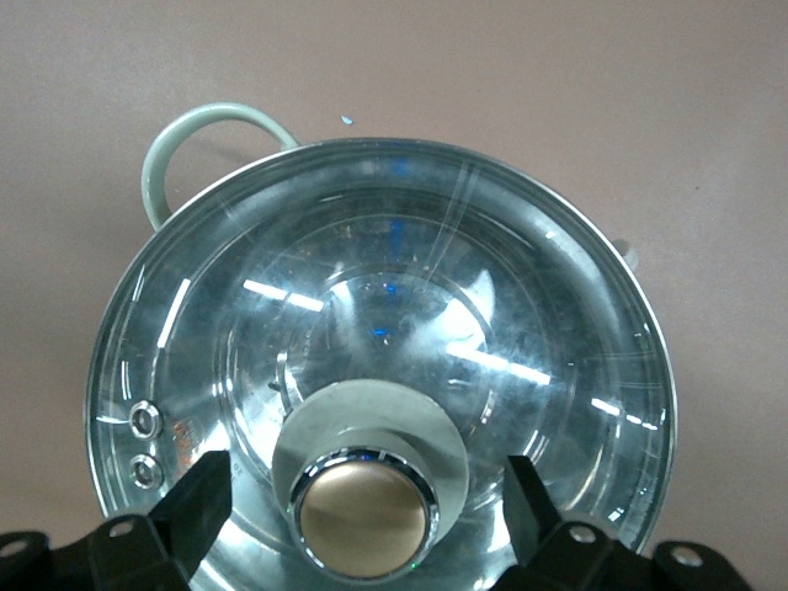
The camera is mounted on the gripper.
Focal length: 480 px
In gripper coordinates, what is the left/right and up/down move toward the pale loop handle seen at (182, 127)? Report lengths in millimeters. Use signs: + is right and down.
[-77, -129]

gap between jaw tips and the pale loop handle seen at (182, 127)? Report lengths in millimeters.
155

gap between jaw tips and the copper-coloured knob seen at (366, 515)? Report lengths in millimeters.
27

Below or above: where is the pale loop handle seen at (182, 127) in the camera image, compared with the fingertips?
above

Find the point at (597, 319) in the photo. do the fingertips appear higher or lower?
lower

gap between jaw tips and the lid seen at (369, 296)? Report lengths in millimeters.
76

